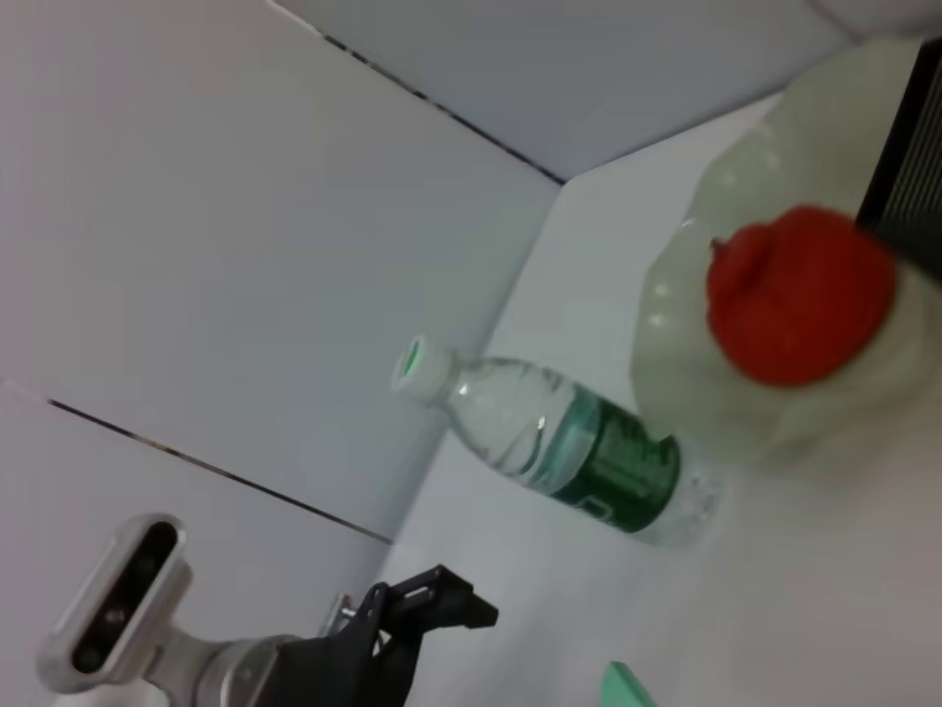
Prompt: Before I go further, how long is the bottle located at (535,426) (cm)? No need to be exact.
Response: 18 centimeters

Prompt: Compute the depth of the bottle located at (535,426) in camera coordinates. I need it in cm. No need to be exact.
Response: 43 centimeters

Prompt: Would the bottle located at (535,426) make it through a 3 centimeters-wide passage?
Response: no

